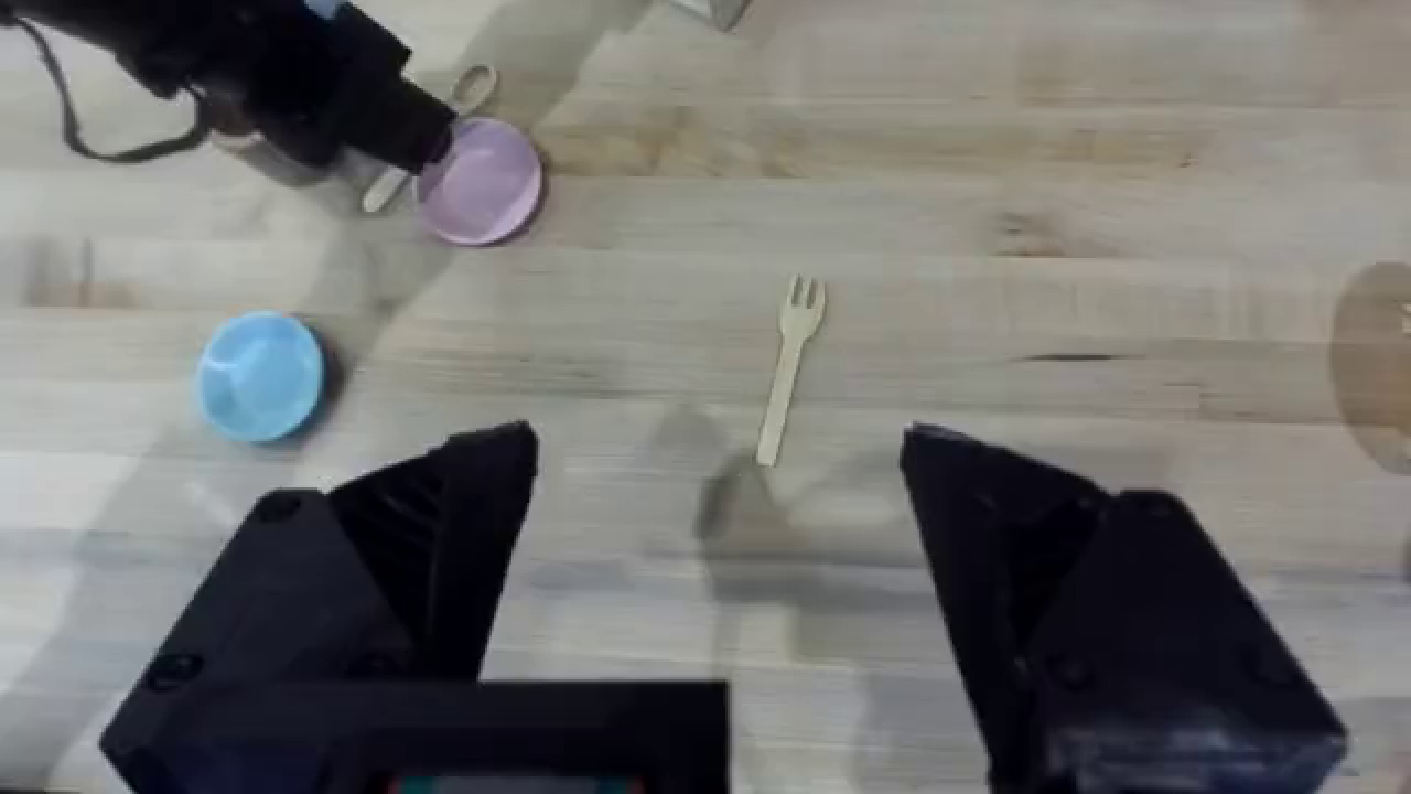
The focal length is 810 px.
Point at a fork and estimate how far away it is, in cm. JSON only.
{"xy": [785, 365], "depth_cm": 46.3}
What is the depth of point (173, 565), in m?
0.481
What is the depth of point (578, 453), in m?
0.470
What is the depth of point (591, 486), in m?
0.467
